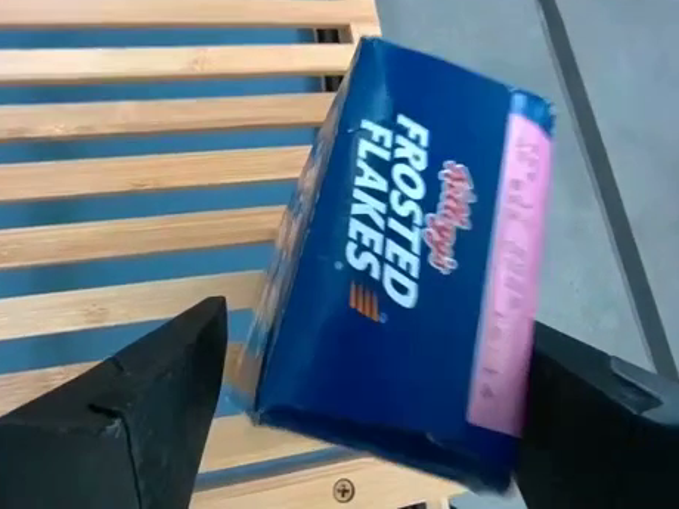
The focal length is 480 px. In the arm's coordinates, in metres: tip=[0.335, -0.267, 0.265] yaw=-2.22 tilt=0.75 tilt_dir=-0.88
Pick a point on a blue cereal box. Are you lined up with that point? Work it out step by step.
Blue cereal box: pixel (381, 368)
Spot straight below the gripper: (357, 320)
Gap right in the image: about -0.007 m, ignoring height (the point only appears right of the landing spot because of the viewpoint)
Gap up in the image: about -0.014 m
Image right, in the arm's axes = (cos(yaw), sin(yaw)) = (cos(-2.22), sin(-2.22)) = (-0.605, -0.797)
Image up, in the arm's axes = (-sin(yaw), cos(yaw)) = (0.797, -0.605)
Move = gap right * image right + gap up * image up = -0.007 * (-0.605, -0.797) + (-0.014) * (0.797, -0.605) = (-0.007, 0.014) m
New position = tip + move = (0.335, -0.267) + (-0.007, 0.014) = (0.328, -0.253) m
Length of the move = sqrt((-0.007)^2 + 0.014^2) = 0.016 m
Lined up (within 0.02 m)? 0.016 < 0.02, so yes
